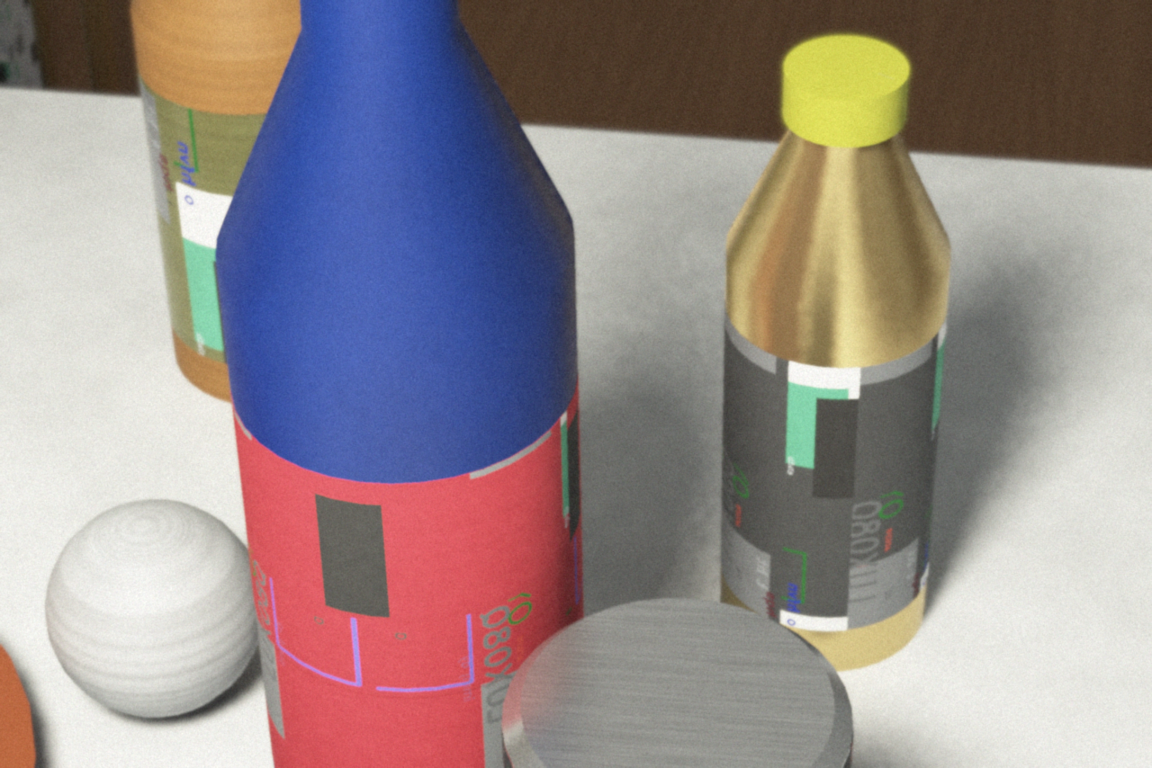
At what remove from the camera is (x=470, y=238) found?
1.907 ft

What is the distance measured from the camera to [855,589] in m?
0.757

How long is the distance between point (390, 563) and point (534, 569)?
0.114ft

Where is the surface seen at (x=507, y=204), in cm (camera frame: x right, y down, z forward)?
(-1.4, -3.6, 58.7)

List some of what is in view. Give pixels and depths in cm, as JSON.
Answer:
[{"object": "ball", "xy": [152, 608], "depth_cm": 72.9}]

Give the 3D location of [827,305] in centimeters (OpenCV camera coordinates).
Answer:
(6.1, -1.9, 70.2)

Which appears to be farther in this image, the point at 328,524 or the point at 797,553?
the point at 797,553

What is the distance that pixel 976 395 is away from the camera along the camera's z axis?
869 millimetres

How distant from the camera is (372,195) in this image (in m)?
0.574

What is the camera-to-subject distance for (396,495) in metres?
0.605

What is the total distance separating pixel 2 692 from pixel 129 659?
3.9 cm

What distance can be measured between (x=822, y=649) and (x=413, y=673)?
0.167 m

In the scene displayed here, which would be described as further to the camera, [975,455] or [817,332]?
[975,455]

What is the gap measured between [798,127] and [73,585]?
8.57 inches

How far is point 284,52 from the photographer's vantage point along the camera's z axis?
79.8 cm

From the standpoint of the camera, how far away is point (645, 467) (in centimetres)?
84.4

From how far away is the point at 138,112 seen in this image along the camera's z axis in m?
1.004

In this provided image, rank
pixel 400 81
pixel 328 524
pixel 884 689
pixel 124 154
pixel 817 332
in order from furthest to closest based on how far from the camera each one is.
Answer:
pixel 124 154, pixel 884 689, pixel 817 332, pixel 328 524, pixel 400 81
